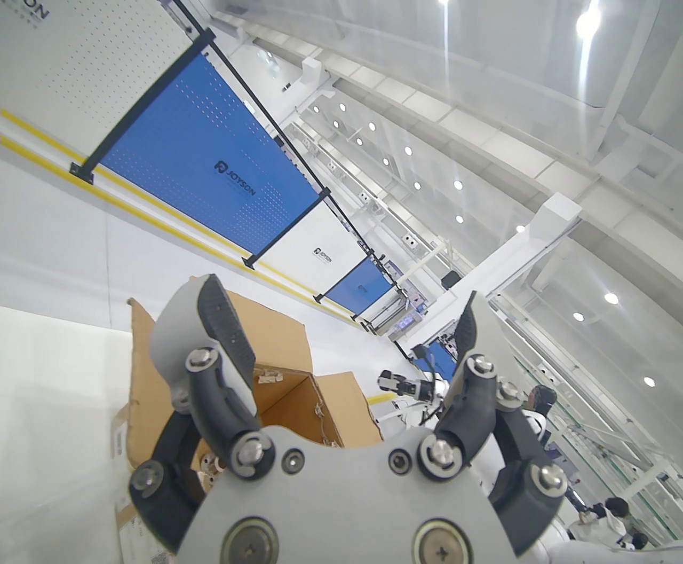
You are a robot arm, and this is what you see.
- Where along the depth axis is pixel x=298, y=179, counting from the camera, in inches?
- Its depth is about 90.0 inches.
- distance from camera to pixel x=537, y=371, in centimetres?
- Roughly 648.8 centimetres from the viewpoint.
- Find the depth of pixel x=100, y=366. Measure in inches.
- That's 14.7 inches.
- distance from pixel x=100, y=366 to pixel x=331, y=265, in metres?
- 3.149 metres
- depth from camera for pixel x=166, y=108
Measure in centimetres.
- I'd estimate 147.9 centimetres.
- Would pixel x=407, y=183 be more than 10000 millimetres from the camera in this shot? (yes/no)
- no
